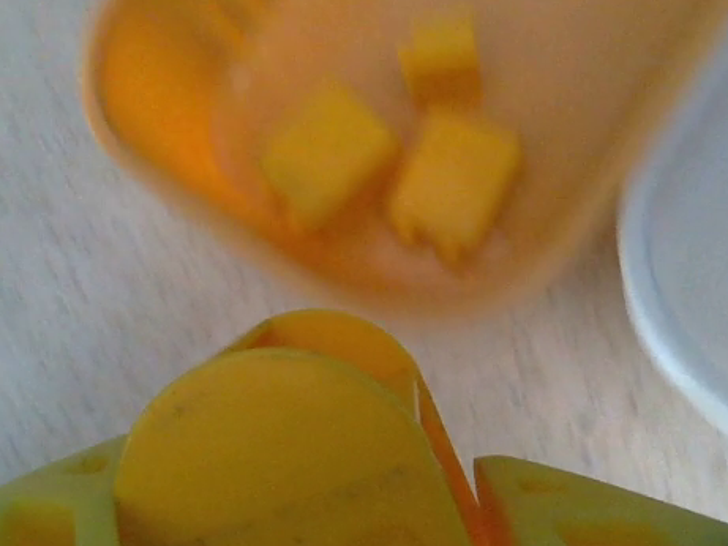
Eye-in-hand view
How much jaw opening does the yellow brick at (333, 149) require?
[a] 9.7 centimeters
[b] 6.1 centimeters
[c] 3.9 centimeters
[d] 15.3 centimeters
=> c
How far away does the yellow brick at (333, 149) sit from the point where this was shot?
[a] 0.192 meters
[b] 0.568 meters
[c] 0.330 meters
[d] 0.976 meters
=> a
